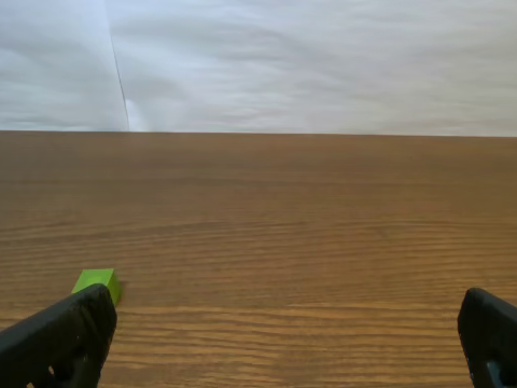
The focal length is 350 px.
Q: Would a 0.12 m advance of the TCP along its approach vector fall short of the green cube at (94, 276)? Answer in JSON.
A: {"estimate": true}
